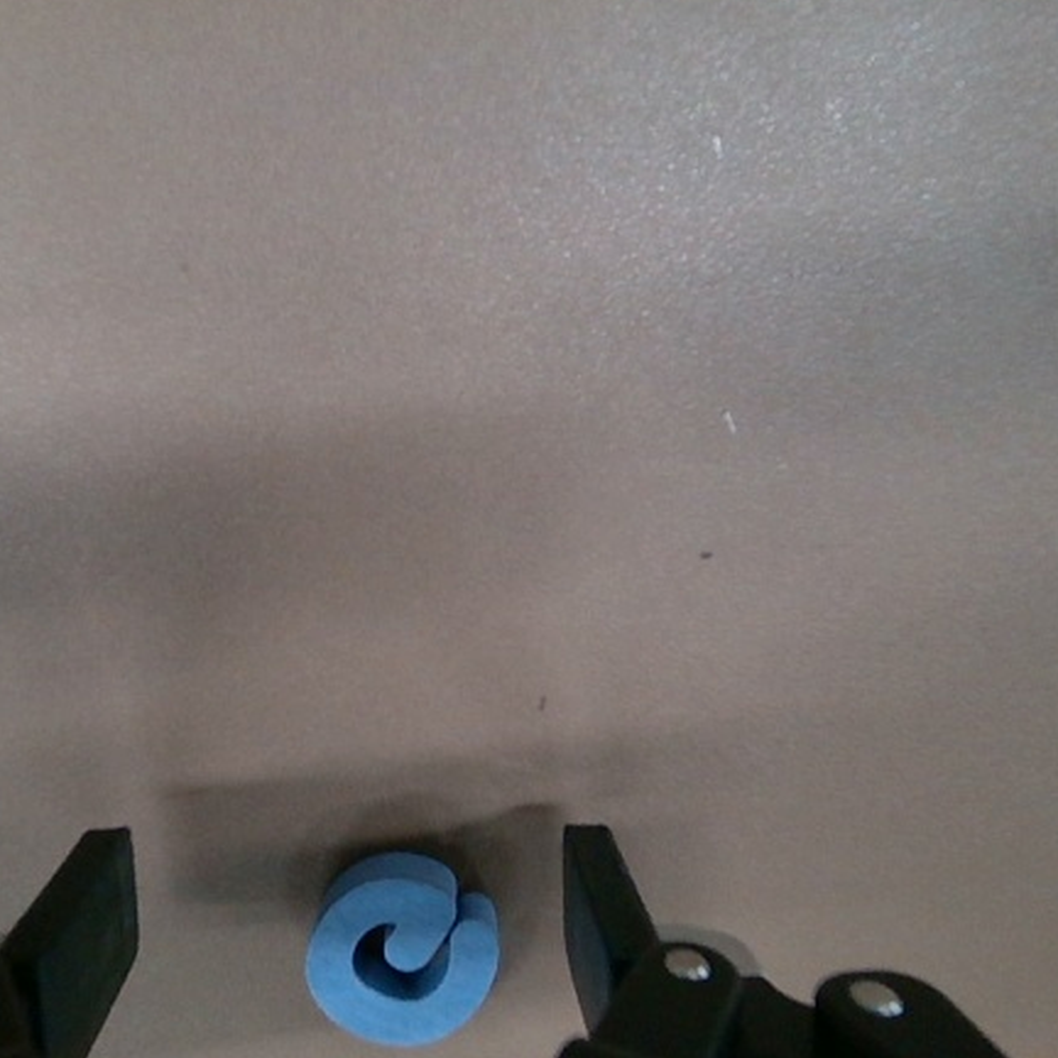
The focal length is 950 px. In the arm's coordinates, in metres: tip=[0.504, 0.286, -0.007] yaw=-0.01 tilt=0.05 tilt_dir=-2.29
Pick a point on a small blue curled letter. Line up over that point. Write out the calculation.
Small blue curled letter: at (400, 949)
Where the gripper would land: (347, 860)
Offset right in the image ≈ 0.009 m
Offset up in the image ≈ -0.010 m
Image right, in the arm's axes = (cos(yaw), sin(yaw)) = (cos(-0.01), sin(-0.01)) = (1.000, -0.010)
Image up, in the arm's axes = (-sin(yaw), cos(yaw)) = (0.010, 1.000)
Move = offset right × image right + offset up × image up = 0.009 × (1.000, -0.010) + (-0.010) × (0.010, 1.000) = (0.009, -0.010) m
Goal = tip + move = (0.504, 0.286) + (0.009, -0.010) = (0.513, 0.276) m
Distance to move = √(0.009² + (-0.010)²) = 0.013 m
Lined up before the move (within 0.02 m)? 0.013 < 0.02, so yes
